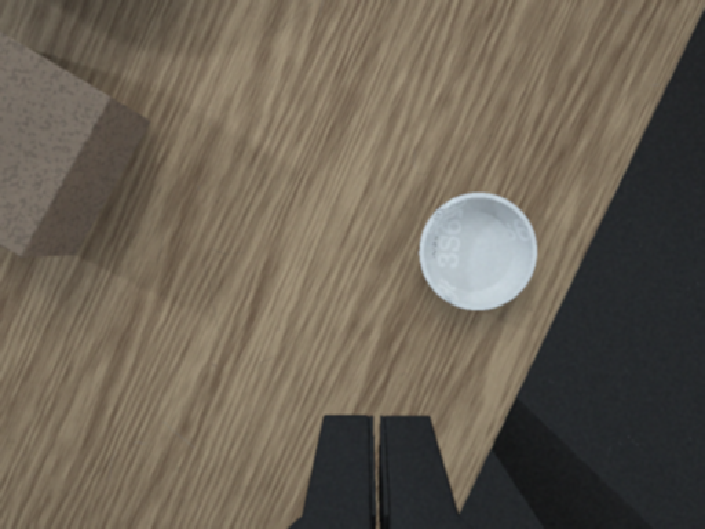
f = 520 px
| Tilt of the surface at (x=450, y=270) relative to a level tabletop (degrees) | 0 |
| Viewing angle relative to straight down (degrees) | 2 |
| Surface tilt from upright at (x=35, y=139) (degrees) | 90 |
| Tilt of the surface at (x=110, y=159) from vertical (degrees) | 0 |
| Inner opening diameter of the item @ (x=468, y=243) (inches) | 2 |
